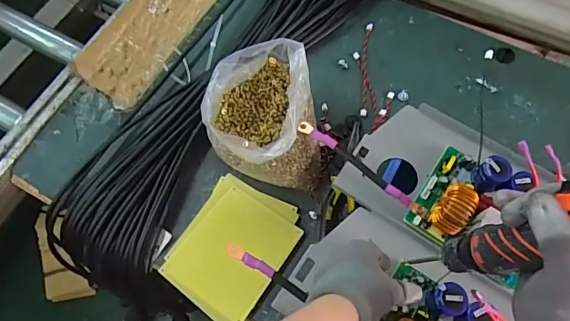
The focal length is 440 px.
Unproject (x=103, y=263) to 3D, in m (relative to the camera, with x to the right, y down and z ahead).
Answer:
(-0.262, 0.148, 0.632)

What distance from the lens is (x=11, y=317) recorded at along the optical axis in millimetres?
1282

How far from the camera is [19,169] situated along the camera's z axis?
0.655 meters

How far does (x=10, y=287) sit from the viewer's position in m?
1.300

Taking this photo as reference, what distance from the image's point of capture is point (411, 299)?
44.2 centimetres

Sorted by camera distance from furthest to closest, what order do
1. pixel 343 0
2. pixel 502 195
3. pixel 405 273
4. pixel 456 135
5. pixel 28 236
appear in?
pixel 28 236 → pixel 343 0 → pixel 456 135 → pixel 405 273 → pixel 502 195

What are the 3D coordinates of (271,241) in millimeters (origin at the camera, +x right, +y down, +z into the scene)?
(-19, 114, 614)

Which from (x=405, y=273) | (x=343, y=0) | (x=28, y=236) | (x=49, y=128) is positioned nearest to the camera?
(x=405, y=273)

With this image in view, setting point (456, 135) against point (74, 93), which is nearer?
point (456, 135)

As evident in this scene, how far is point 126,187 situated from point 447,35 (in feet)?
1.911

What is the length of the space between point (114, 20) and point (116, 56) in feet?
0.243

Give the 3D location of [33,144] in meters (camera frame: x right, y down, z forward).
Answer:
(-0.387, -0.024, 0.673)

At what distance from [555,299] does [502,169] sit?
0.272m

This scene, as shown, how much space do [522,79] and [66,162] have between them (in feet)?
2.420

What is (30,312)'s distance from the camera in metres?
1.299

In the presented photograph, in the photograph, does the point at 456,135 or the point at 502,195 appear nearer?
the point at 502,195

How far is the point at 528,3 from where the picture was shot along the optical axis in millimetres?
718

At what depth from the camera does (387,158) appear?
591 mm

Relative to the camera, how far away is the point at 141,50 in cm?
74.1

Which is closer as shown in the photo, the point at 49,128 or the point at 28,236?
the point at 49,128

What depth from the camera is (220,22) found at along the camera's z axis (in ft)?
2.455

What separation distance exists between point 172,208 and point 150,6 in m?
0.368

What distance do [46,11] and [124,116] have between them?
508 millimetres
